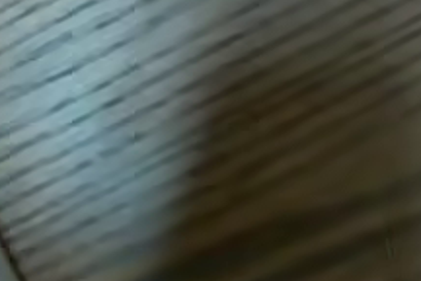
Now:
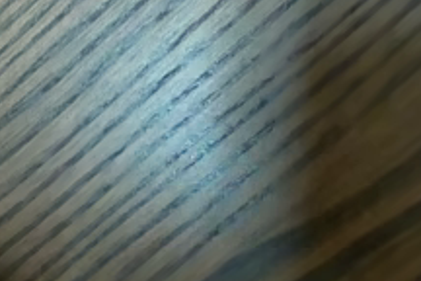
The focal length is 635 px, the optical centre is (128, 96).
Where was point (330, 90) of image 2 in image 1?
[375, 89]
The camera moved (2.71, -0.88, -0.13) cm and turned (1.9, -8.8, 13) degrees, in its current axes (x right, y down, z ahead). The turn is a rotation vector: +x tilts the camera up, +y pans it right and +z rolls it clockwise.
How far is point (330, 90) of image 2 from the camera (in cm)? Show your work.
Same point in image 1: (375, 89)
Lens distortion: small
Without the rotation = (375, 89) rotated by (-1.9, 8.8, -13) degrees = (488, 39)
Disparity in x = 488 - 330 = 158 px
Pixels from centre = 488 - 128 = 360 px
Depth = (focal length * move right - pixels from centre * move ahead) / disparity = (635 * 2.71 - 360 * (-0.13)) / 158 = (1720.85 - (-46.8)) / 158 = 1767.65 / 158 = 11.2 cm
